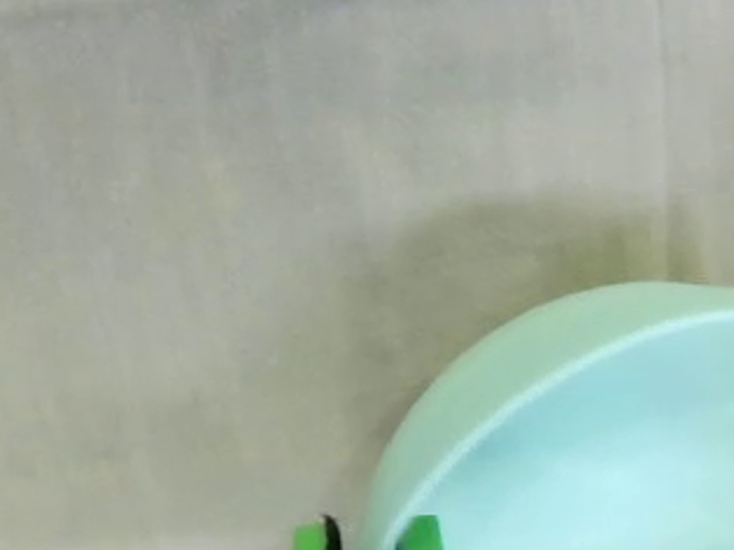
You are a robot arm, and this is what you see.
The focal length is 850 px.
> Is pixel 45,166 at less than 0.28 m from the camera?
Yes
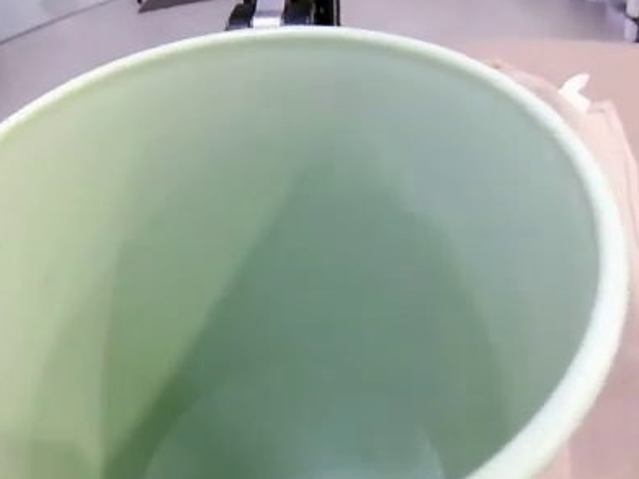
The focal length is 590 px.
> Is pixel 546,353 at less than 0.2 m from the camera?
Yes
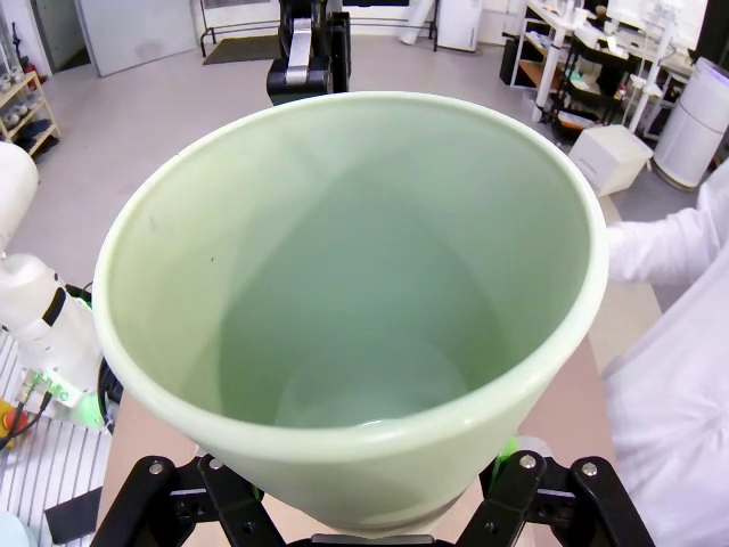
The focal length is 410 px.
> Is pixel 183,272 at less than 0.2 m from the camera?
Yes
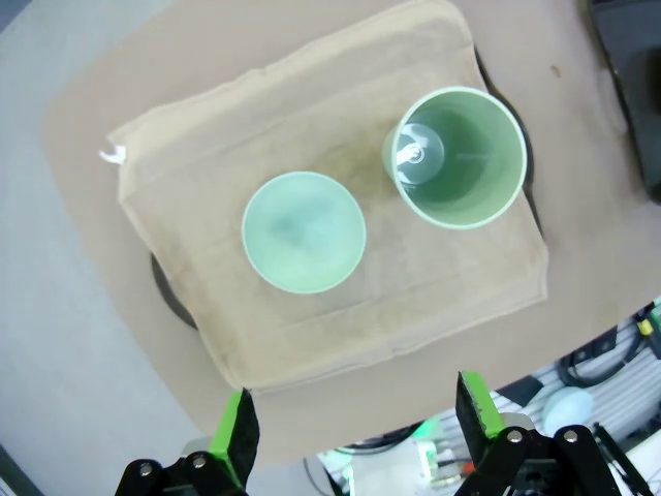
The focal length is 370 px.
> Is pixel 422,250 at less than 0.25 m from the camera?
No
